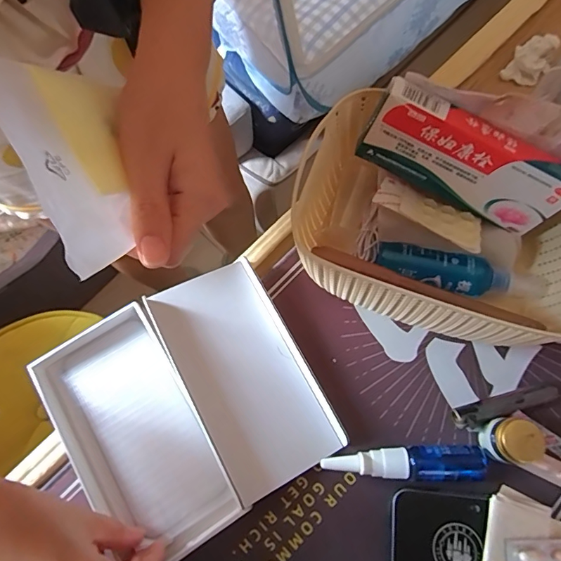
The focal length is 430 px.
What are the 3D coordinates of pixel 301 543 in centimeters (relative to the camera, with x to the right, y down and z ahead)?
(1.5, 19.2, 31.4)

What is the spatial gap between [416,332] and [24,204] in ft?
1.498

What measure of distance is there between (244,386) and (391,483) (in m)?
0.129

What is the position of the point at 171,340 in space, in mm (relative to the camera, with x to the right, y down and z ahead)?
(-83, 46, 330)

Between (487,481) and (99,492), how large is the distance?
284 millimetres

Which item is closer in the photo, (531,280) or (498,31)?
(531,280)

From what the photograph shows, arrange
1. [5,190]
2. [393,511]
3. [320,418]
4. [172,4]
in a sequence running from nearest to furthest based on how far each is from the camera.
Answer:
[172,4] → [393,511] → [320,418] → [5,190]

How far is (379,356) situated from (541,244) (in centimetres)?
16.6

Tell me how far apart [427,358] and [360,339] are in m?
0.055

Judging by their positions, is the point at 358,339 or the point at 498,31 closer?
the point at 358,339

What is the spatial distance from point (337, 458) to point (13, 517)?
0.204 m

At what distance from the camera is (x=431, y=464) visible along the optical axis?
307mm

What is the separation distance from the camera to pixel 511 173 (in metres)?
0.310

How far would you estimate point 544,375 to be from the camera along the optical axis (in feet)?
1.117

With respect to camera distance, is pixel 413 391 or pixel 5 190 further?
pixel 5 190

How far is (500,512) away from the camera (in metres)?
0.287

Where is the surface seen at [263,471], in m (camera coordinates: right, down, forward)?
(-0.012, 0.136, 0.308)

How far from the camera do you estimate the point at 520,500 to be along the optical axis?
0.295 metres

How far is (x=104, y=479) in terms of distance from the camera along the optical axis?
1.076ft

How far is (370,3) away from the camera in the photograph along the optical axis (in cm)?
79.4

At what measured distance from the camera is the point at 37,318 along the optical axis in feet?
2.359

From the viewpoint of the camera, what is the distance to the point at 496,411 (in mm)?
321

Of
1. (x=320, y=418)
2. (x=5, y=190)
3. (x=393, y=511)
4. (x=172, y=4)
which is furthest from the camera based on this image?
(x=5, y=190)
